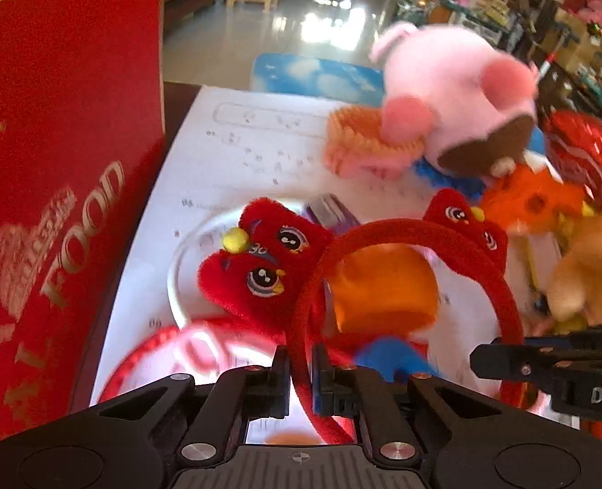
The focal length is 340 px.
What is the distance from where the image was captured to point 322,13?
226.4 centimetres

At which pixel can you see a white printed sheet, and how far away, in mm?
[239,155], 321 mm

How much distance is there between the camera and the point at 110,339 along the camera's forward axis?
0.194 metres

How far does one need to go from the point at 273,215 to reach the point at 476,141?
20.8 cm

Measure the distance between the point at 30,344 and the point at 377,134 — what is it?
0.310 metres

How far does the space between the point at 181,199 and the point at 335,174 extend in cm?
14.8

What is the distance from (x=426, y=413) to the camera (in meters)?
0.074

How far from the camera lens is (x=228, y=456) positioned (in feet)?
0.186

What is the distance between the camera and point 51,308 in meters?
0.168

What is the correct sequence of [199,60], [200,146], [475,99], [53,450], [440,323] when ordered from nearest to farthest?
1. [53,450]
2. [475,99]
3. [440,323]
4. [200,146]
5. [199,60]

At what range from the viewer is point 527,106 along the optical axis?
0.241 metres

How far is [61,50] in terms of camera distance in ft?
0.380

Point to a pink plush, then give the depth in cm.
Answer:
[457, 96], 21.1 cm

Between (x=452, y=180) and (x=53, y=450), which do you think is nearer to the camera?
(x=53, y=450)

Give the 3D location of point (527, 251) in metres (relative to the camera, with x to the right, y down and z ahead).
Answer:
(0.242, 0.002, 0.304)

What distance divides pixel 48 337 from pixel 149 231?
0.116 meters

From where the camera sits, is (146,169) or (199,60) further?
(199,60)

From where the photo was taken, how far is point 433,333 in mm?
244

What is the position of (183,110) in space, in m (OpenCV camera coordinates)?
(-0.135, -0.158, 0.356)
